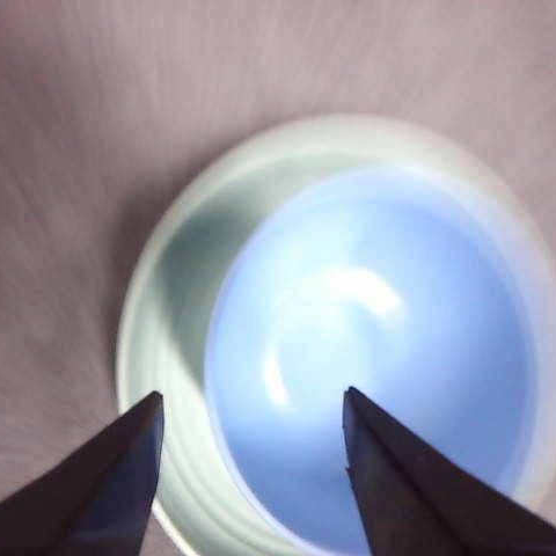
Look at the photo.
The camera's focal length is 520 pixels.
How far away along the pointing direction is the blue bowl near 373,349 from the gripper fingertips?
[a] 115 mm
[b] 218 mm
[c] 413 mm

[a] 115 mm

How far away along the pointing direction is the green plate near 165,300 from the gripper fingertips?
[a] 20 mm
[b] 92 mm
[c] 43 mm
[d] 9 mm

[b] 92 mm

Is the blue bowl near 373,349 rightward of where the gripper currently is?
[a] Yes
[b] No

[a] Yes

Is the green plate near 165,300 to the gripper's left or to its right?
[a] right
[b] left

[b] left

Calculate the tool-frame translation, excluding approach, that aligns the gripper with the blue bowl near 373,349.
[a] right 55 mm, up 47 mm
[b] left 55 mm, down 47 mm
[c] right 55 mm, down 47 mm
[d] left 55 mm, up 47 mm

[c] right 55 mm, down 47 mm

